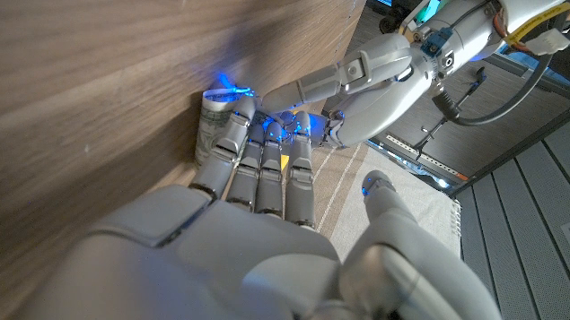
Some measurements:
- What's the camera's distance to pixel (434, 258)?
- ~55 millimetres
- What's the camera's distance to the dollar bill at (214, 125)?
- ~153 millimetres
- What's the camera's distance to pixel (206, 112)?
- ~151 millimetres
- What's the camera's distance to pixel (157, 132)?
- ~134 millimetres
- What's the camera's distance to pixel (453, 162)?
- ~2179 millimetres
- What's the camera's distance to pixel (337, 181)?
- ~927 millimetres
